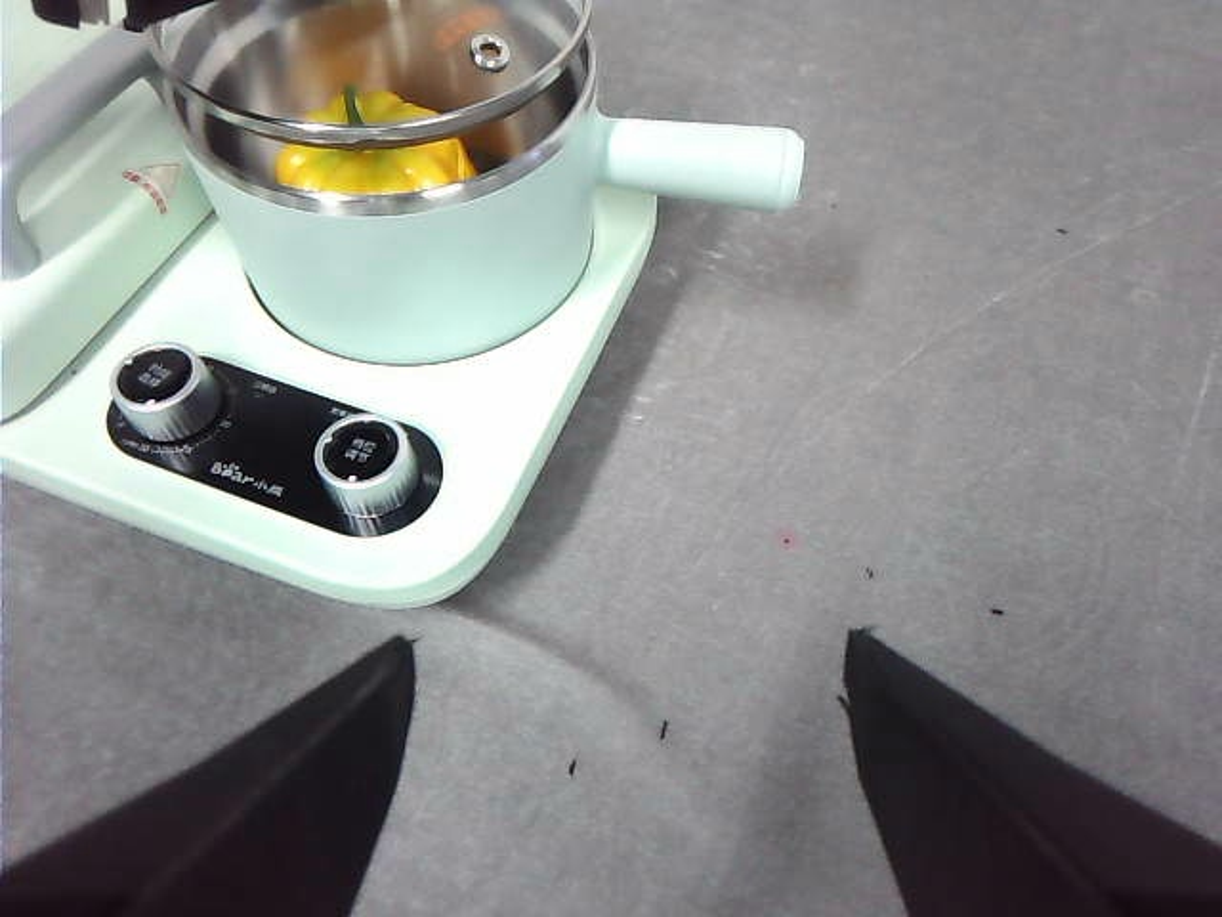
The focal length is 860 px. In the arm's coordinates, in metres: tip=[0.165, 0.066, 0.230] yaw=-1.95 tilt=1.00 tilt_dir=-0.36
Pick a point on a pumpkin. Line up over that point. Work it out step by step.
Pumpkin: at (377, 161)
Where the gripper would land: (644, 913)
Error right in the image ~ -0.100 m
Error up in the image ~ 0.240 m
Image right, in the arm's axes = (cos(yaw), sin(yaw)) = (cos(-1.95), sin(-1.95)) = (-0.370, -0.929)
Image up, in the arm's axes = (-sin(yaw), cos(yaw)) = (0.929, -0.370)
Move = error right * image right + error up * image up = -0.100 * (-0.370, -0.929) + 0.240 * (0.929, -0.370) = (0.260, 0.004) m
Goal = tip + move = (0.165, 0.066) + (0.260, 0.004) = (0.425, 0.070) m
Length of the move = sqrt(0.260**2 + 0.004**2) = 0.260 m
Lined up already (within 0.02 m)? 0.260 >= 0.02, so no
